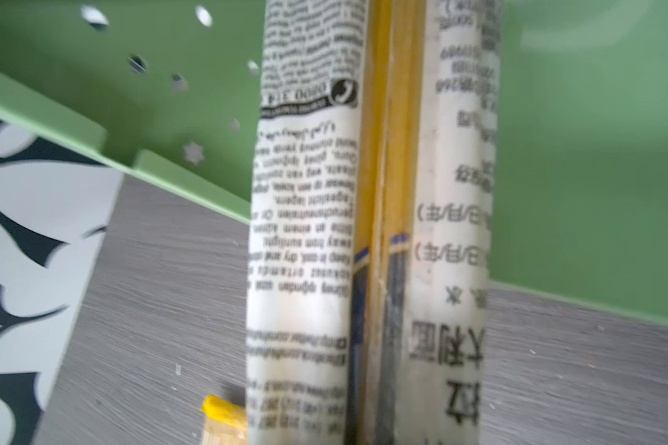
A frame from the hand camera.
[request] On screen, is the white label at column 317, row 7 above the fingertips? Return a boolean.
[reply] True.
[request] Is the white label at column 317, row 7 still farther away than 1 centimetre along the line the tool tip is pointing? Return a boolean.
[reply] True
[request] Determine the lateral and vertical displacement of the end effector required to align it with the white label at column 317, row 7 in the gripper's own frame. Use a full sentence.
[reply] Aligning the claw with the white label at column 317, row 7 in the gripper frame takes 10 mm to the left and 98 mm up.
